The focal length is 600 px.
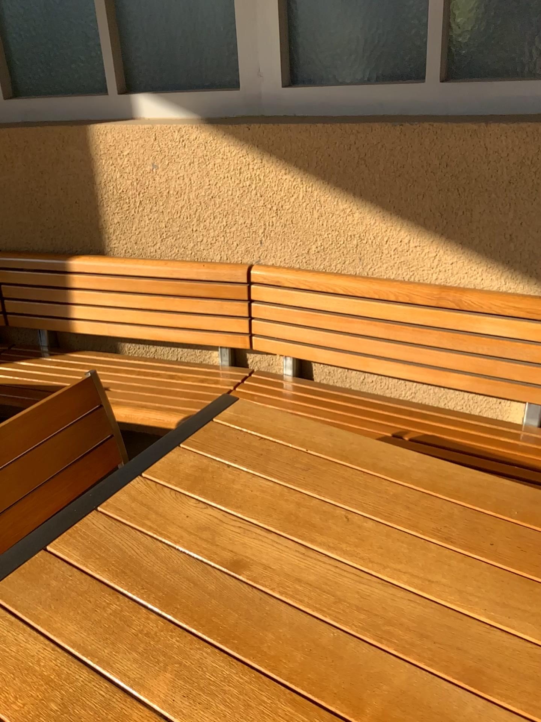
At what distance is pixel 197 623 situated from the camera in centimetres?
86

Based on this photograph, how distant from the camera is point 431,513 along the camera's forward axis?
1.04 metres

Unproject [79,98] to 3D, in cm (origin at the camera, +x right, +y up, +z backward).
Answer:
(-72, 98, -226)

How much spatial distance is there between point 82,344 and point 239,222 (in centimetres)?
88

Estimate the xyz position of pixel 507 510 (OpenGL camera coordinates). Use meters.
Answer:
(0.41, -0.26, -1.04)

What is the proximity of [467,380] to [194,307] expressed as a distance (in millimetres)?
984

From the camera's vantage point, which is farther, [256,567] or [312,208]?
[312,208]

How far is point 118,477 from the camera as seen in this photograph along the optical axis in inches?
46.7

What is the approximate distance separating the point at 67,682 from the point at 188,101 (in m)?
1.88

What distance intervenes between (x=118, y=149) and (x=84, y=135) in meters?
0.13

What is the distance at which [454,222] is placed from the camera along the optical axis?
1.76 m

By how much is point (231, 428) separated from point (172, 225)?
44.2 inches

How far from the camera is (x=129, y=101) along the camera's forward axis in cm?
219

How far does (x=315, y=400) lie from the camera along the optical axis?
2.00 m

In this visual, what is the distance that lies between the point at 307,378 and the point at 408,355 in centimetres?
45

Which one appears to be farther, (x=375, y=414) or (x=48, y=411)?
(x=375, y=414)

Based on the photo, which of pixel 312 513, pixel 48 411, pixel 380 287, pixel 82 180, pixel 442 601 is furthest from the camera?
pixel 82 180

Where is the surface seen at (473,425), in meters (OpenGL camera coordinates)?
(0.60, -0.20, -1.80)

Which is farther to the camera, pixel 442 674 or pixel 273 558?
pixel 273 558

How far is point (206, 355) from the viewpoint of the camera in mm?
2342

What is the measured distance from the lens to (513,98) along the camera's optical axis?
5.40 ft

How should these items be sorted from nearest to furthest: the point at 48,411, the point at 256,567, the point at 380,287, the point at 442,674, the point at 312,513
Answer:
the point at 442,674 < the point at 256,567 < the point at 312,513 < the point at 48,411 < the point at 380,287

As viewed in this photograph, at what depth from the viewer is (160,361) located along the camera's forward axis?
7.62ft
